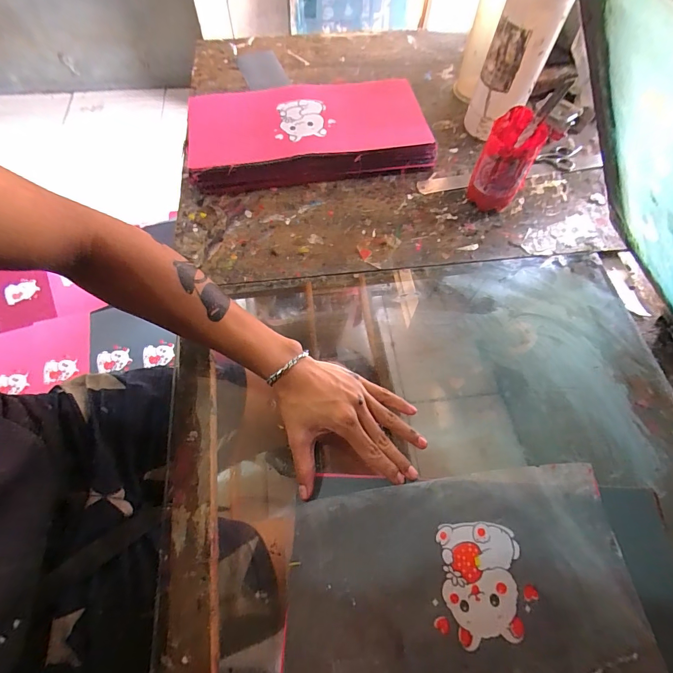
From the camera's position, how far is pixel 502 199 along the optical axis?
0.518m

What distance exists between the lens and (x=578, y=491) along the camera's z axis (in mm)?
368

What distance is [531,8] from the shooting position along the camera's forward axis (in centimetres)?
44.7

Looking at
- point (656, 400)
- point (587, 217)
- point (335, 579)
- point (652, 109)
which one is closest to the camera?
point (652, 109)

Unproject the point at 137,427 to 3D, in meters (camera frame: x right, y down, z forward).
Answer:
(-0.240, 0.110, 0.447)

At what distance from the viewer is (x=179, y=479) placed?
1.257ft

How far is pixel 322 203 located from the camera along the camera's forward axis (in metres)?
0.550

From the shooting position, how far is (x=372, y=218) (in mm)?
541

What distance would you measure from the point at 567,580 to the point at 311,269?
1.401ft

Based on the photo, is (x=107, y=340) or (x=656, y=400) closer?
(x=656, y=400)

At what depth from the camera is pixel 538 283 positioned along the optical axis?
49.3 centimetres

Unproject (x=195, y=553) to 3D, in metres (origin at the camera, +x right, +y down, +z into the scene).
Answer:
(-0.134, 0.205, 0.352)

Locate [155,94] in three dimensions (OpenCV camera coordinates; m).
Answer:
(-0.787, -1.053, 1.618)

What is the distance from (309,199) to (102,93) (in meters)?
1.670

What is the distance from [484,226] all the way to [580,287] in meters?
0.151

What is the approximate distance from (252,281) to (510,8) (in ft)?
1.521

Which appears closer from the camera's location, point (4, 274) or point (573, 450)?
point (573, 450)

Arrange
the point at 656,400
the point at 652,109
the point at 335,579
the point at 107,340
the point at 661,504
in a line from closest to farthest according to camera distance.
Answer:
the point at 652,109, the point at 335,579, the point at 661,504, the point at 656,400, the point at 107,340

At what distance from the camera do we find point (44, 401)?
432 mm

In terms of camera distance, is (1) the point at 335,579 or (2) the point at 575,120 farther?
(2) the point at 575,120

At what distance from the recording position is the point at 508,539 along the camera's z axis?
350 millimetres

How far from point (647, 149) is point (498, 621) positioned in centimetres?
40.2

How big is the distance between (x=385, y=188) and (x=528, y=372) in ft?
1.093
